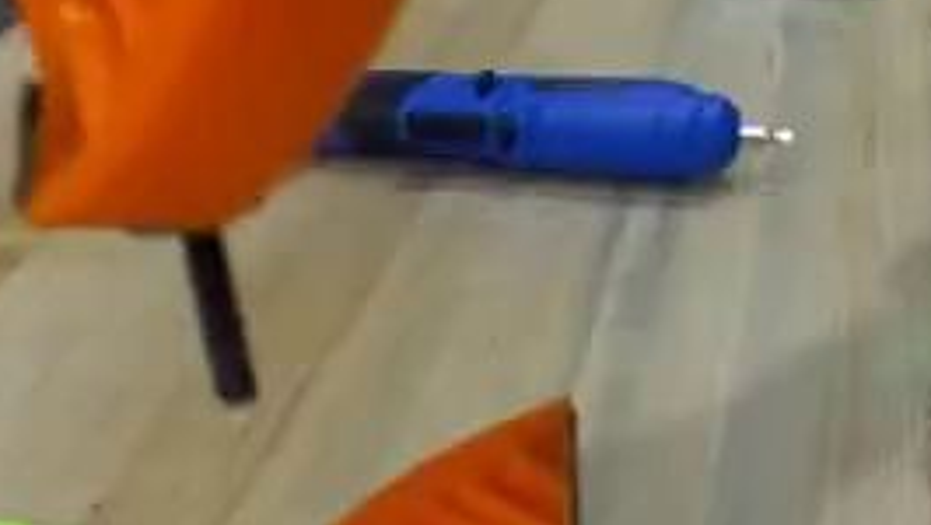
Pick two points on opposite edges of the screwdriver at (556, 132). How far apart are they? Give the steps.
True span: about 4.1 cm
Edges: (554, 173), (560, 79)
Apparent span = sqrt((560 - 554)^2 + (173 - 79)^2) = 94 px
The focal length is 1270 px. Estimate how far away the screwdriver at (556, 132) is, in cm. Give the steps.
Depth = focal length * true span / apparent span = 1270 * 4.1 / 94 = 55.4 cm
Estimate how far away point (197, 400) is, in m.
0.443
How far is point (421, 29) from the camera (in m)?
0.717
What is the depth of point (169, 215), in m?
0.120
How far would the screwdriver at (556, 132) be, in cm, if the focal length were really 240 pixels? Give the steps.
Depth = focal length * true span / apparent span = 240 * 4.1 / 94 = 10.5 cm
